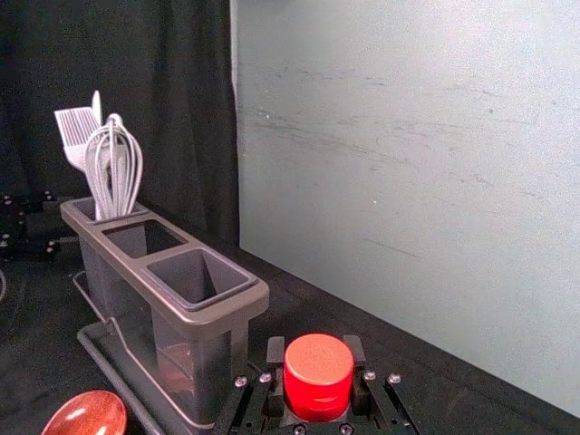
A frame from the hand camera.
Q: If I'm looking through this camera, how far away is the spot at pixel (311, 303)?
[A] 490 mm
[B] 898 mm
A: [A] 490 mm
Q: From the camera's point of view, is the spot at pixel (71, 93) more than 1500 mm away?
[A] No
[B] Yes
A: [A] No
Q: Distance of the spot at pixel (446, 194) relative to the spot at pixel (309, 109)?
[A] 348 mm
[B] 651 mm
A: [A] 348 mm
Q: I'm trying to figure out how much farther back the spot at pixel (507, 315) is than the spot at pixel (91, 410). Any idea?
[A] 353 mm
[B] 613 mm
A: [A] 353 mm
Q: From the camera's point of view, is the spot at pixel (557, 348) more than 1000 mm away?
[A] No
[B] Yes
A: [A] No
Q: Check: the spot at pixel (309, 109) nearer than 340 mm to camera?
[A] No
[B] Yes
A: [A] No
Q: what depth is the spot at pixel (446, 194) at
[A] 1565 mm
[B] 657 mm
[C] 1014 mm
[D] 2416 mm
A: [B] 657 mm
